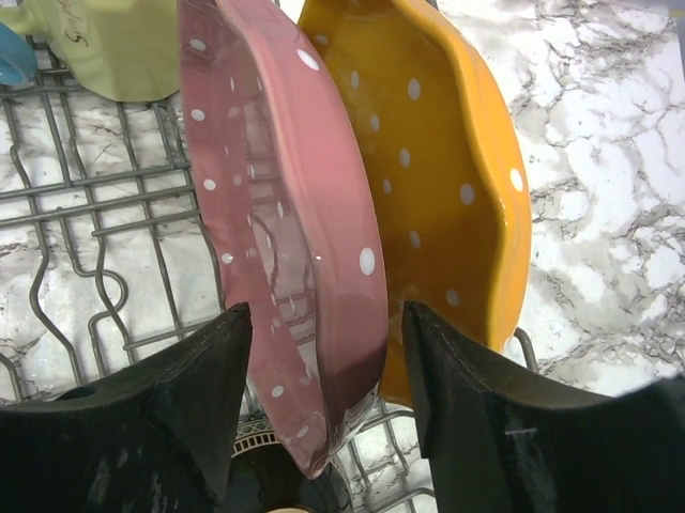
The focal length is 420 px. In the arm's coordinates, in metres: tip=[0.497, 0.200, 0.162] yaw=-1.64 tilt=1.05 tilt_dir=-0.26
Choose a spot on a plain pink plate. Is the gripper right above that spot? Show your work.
Plain pink plate: at (319, 250)
Going straight down, the gripper lands at: (329, 314)
Gap right in the image ≈ -0.018 m
Gap up in the image ≈ 0.013 m
Image right, in the arm's axes = (cos(yaw), sin(yaw)) = (cos(-1.64), sin(-1.64)) = (-0.069, -0.998)
Image up, in the arm's axes = (-sin(yaw), cos(yaw)) = (0.998, -0.069)
Move = gap right × image right + gap up × image up = -0.018 × (-0.069, -0.998) + 0.013 × (0.998, -0.069) = (0.014, 0.017) m
New position = tip + move = (0.497, 0.200) + (0.014, 0.017) = (0.511, 0.217) m
Distance to move = √(0.014² + 0.017²) = 0.022 m
Lined up (within 0.02 m)? 0.022 ≥ 0.02, so no
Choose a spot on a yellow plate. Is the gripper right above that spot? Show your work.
Yellow plate: at (426, 109)
Going straight down, the gripper lands at: (329, 314)
Gap right in the image ≈ 0.029 m
Gap up in the image ≈ 0.070 m
Image right, in the arm's axes = (cos(yaw), sin(yaw)) = (cos(-1.64), sin(-1.64)) = (-0.069, -0.998)
Image up, in the arm's axes = (-sin(yaw), cos(yaw)) = (0.998, -0.069)
Move = gap right × image right + gap up × image up = 0.029 × (-0.069, -0.998) + 0.070 × (0.998, -0.069) = (0.068, -0.034) m
New position = tip + move = (0.497, 0.200) + (0.068, -0.034) = (0.565, 0.166) m
Distance to move = √(0.068² + (-0.034)²) = 0.076 m
Lined up (within 0.02 m)? 0.076 ≥ 0.02, so no
